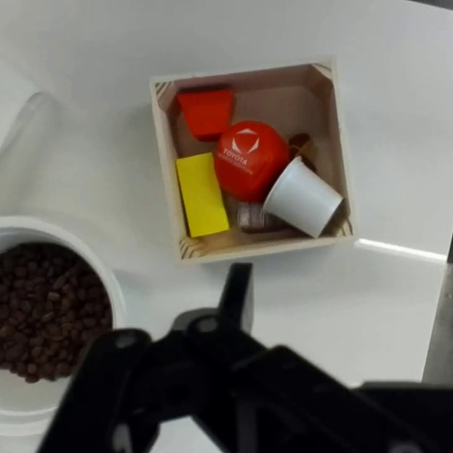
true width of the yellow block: 2.9 cm
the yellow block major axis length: 6.0 cm
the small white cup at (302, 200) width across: 4.7 cm
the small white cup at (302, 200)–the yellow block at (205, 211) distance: 7.8 cm
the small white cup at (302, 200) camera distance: 32.9 cm
